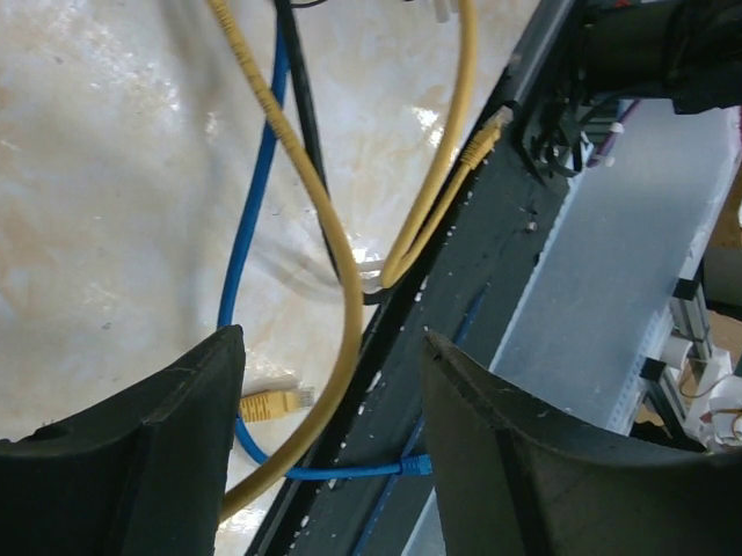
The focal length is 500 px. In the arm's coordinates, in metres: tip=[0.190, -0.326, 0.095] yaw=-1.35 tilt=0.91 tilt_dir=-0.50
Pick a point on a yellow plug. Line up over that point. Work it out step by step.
Yellow plug: pixel (266, 405)
Spot straight below the gripper: (198, 287)
Gap right in the image ≈ 0.033 m
Gap up in the image ≈ -0.067 m
Image right, in the arm's axes = (cos(yaw), sin(yaw)) = (cos(-1.35), sin(-1.35)) = (0.219, -0.976)
Image up, in the arm's axes = (-sin(yaw), cos(yaw)) = (0.976, 0.219)
Move = gap right × image right + gap up × image up = 0.033 × (0.219, -0.976) + (-0.067) × (0.976, 0.219) = (-0.058, -0.047) m
Target = tip + move = (0.190, -0.326) + (-0.058, -0.047) = (0.132, -0.373) m
Distance to move = √((-0.058)² + (-0.047)²) = 0.075 m
Lined up already (within 0.02 m)? 0.075 ≥ 0.02, so no
